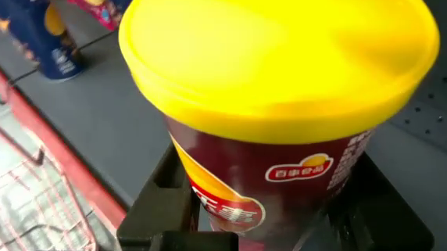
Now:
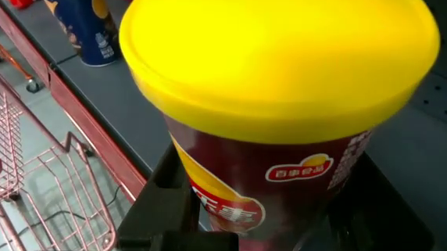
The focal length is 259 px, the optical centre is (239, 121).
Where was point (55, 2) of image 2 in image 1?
[8, 21]
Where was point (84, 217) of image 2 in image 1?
[63, 230]
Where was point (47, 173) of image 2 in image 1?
[20, 188]
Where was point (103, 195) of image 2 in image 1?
[82, 206]
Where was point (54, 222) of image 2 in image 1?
[30, 237]
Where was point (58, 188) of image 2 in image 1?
[33, 202]
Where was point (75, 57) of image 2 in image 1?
[34, 72]
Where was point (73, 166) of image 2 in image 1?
[47, 179]
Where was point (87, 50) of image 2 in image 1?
[47, 65]
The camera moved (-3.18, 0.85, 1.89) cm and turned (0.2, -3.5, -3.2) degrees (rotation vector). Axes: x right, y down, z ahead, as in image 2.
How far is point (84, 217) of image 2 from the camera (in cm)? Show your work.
Same point in image 1: (63, 230)
Lens distortion: small
Corrected for the turn = (63, 230) rotated by (-0.2, 3.5, 3.2) degrees = (79, 218)
Disparity in x = 79 - 84 = -5 px, too small to triangulate
Estimated depth ≈ 114.6 cm
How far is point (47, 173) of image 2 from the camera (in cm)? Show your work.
Same point in image 1: (20, 188)
Lens distortion: small
Corrected for the turn = (20, 188) rotated by (-0.2, 3.5, 3.2) degrees = (42, 174)
Disparity in x = 42 - 47 = -5 px, too small to triangulate
Estimated depth ≈ 126.0 cm
